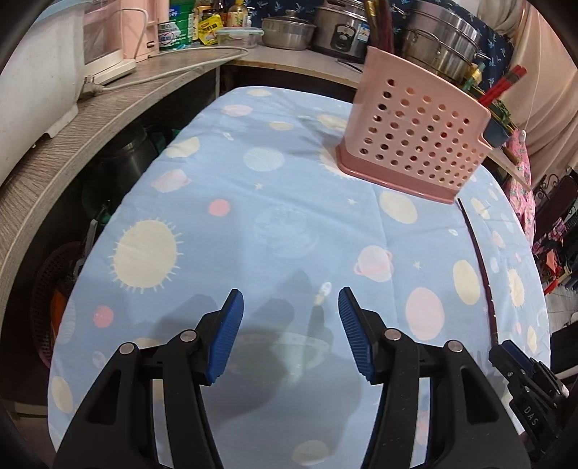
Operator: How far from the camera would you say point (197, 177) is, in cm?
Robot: Around 20.4 cm.
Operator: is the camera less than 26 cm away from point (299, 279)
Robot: Yes.
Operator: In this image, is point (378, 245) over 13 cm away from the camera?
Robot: Yes.
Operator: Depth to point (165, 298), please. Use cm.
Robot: Around 13.6 cm.
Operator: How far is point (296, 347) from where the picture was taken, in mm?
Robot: Around 134 mm.
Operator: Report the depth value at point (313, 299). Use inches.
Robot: Around 6.1 in.
